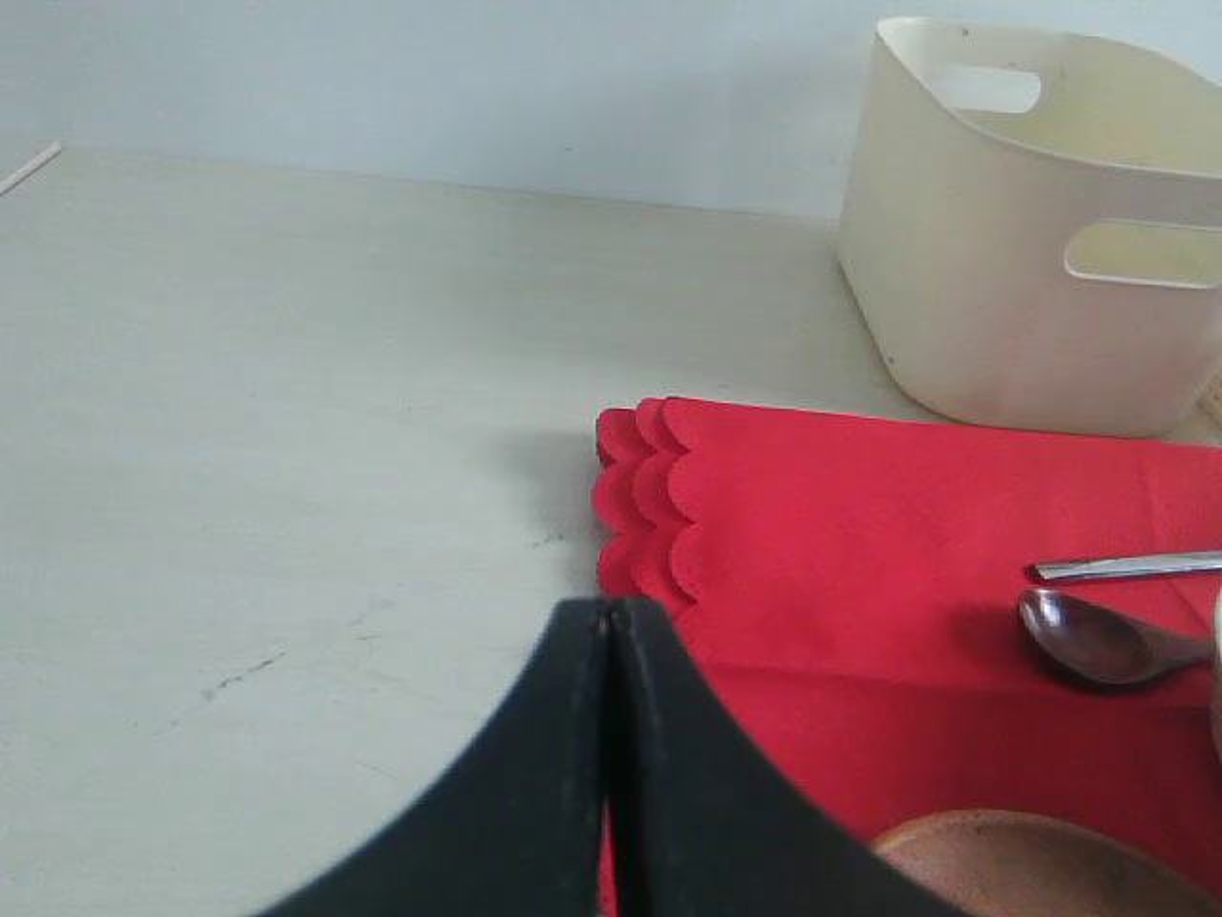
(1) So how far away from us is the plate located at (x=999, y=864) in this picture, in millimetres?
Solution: 277 mm
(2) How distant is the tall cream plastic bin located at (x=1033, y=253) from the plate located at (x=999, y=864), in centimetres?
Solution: 25.0 cm
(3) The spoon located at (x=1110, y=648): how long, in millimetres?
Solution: 59 mm
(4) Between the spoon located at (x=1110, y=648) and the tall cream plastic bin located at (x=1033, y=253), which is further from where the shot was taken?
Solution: the tall cream plastic bin
